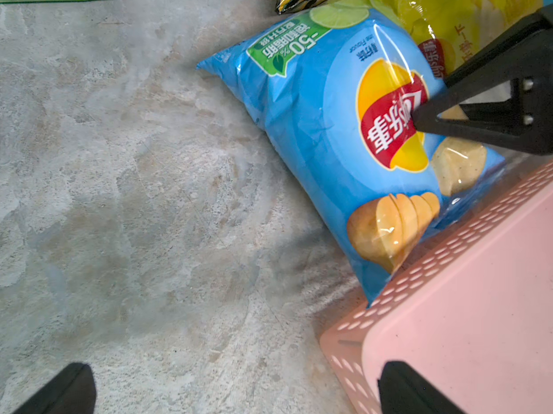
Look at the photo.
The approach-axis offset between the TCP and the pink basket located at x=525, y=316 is 124 mm.
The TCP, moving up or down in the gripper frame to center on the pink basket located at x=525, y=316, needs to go 102 mm down.
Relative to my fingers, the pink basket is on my right.
